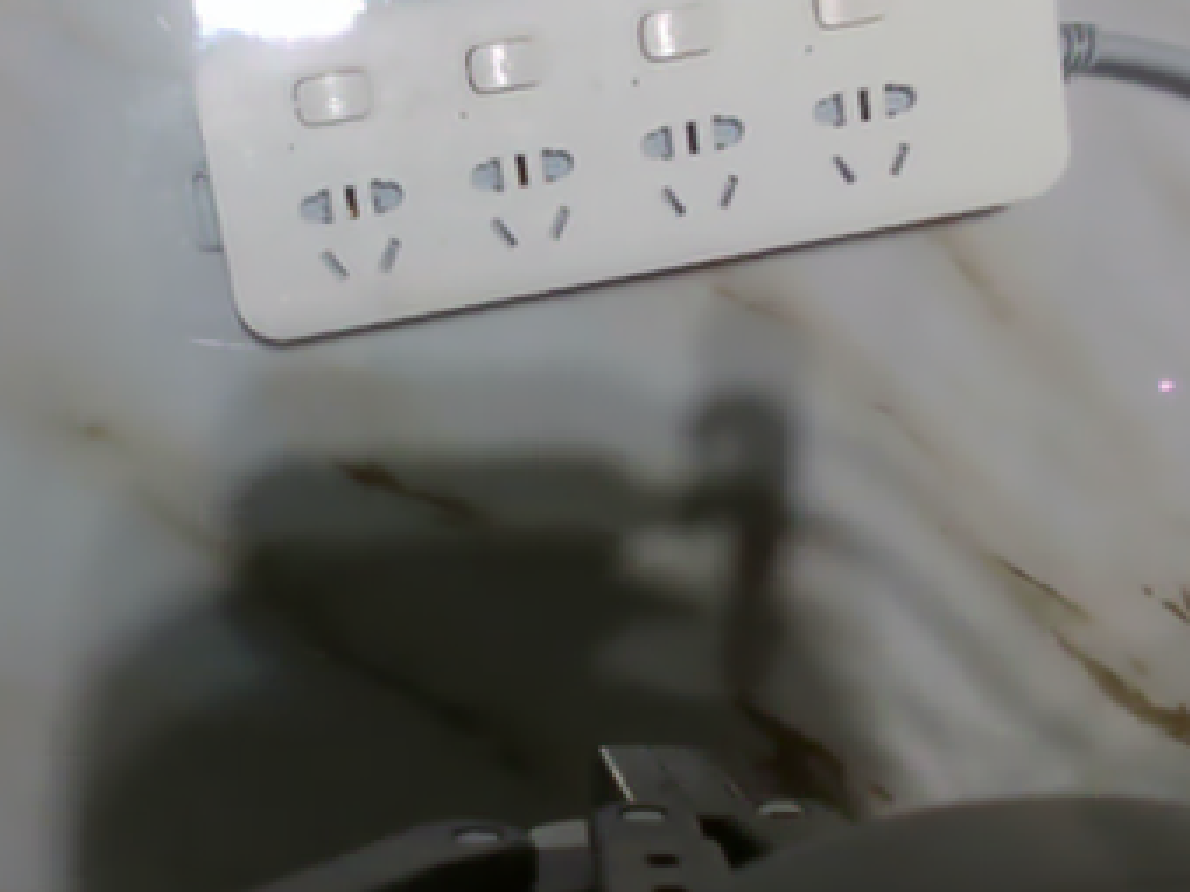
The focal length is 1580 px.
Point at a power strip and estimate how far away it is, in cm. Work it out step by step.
Position in the image: (771, 96)
Opposite edges: (219, 198), (1058, 40)
Size in the image = √((1058 - 219)² + (198 - 40)²) = 854 px
Physical size ≈ 20.6 cm
Depth = focal length · physical size / size in the image = 1580 · 20.6 / 854 = 38.1 cm
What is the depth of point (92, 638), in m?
0.423
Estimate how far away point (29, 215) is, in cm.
40.6
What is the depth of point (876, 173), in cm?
38.6
